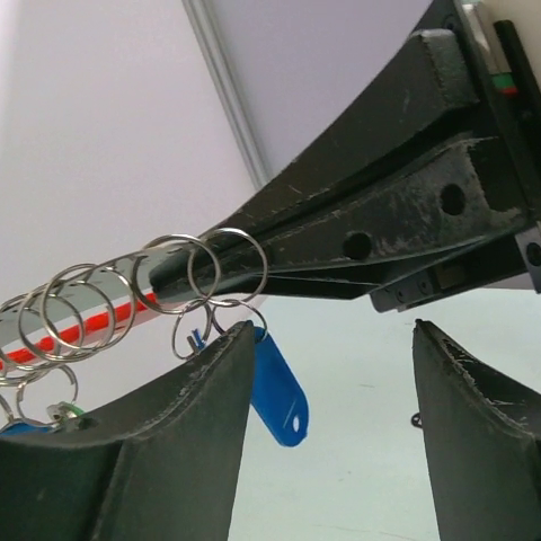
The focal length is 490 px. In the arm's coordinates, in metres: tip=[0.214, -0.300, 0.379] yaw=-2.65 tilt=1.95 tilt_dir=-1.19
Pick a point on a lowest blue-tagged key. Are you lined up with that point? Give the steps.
Lowest blue-tagged key: at (278, 389)
Where the gripper would land if it went straight down: below the image
Gap right in the image ≈ -0.025 m
Gap up in the image ≈ 0.001 m
Image right, in the arm's axes = (cos(yaw), sin(yaw)) = (cos(-2.65), sin(-2.65)) = (-0.882, -0.472)
Image up, in the arm's axes = (-sin(yaw), cos(yaw)) = (0.472, -0.882)
Move = gap right · image right + gap up · image up = -0.025 · (-0.882, -0.472) + 0.001 · (0.472, -0.882) = (0.023, 0.011) m
Goal = tip + move = (0.214, -0.300) + (0.023, 0.011) = (0.237, -0.289) m
Distance to move = √(0.023² + 0.011²) = 0.025 m
Lined up (within 0.02 m)? 0.025 ≥ 0.02, so no
